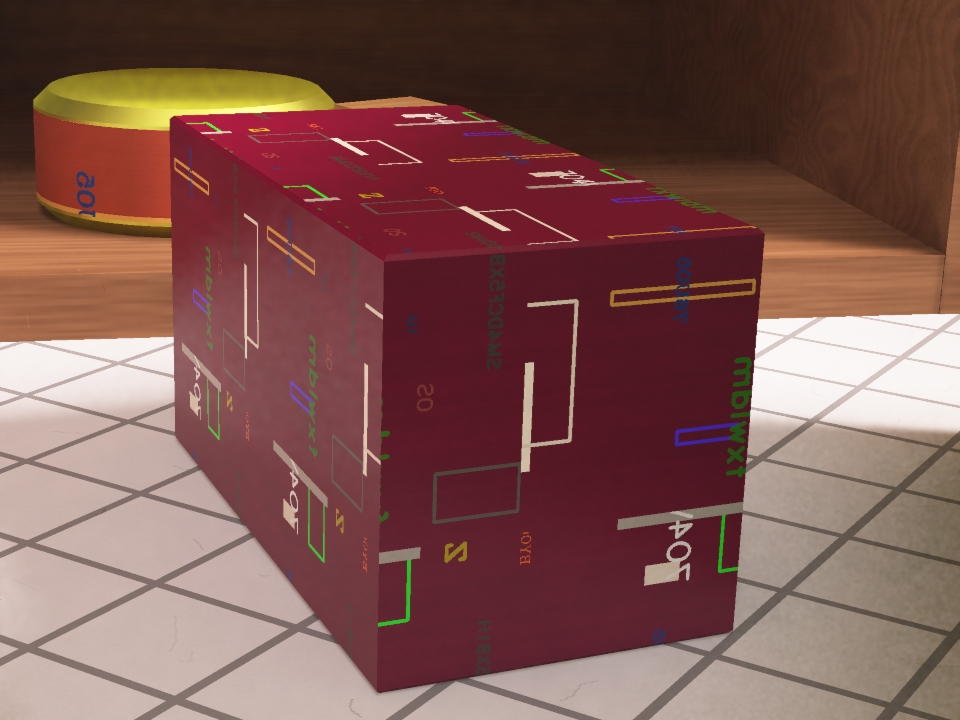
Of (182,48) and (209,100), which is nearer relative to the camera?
(209,100)

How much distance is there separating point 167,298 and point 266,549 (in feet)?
0.469

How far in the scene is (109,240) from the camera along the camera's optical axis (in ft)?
1.589

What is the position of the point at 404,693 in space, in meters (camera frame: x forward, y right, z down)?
(0.280, -0.012, 0.052)

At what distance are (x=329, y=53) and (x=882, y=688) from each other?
0.487 meters

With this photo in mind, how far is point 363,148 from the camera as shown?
33.7 cm

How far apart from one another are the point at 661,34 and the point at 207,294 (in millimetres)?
421

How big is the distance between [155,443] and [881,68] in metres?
0.262

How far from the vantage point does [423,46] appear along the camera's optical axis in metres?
0.732

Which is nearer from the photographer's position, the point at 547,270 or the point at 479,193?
the point at 547,270

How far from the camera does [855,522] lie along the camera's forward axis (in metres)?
0.354

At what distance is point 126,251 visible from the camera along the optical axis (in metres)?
0.473

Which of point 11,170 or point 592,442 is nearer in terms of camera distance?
point 592,442

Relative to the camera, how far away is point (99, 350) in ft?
1.464

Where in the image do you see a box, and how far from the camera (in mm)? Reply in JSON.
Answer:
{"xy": [464, 383], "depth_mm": 269}

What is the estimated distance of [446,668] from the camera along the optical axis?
0.282m

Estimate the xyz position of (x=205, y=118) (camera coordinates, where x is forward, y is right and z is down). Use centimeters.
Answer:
(36.3, -5.5, -4.8)

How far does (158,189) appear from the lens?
1.578 ft
